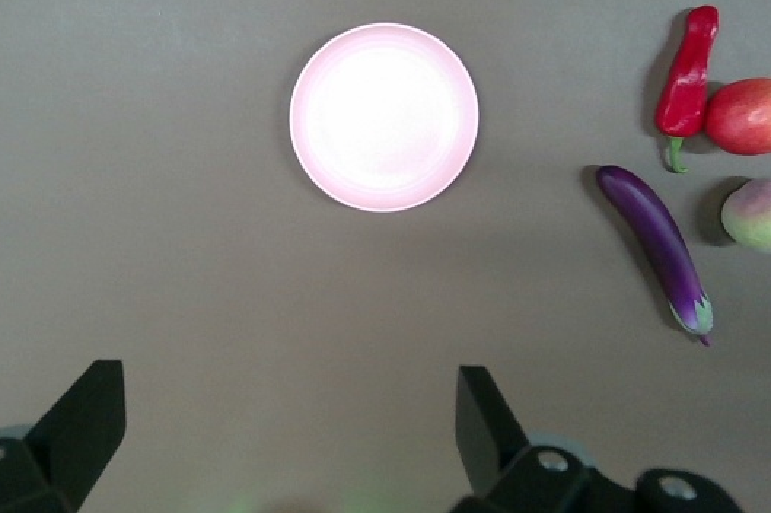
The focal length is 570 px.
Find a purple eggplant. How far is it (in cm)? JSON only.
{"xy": [658, 232], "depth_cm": 60.0}
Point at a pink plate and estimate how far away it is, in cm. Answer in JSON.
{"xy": [385, 98], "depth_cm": 60.8}
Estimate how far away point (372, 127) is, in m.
0.612
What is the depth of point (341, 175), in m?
0.616
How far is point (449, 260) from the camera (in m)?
0.645
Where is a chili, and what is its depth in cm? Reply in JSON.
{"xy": [679, 112], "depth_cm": 58.2}
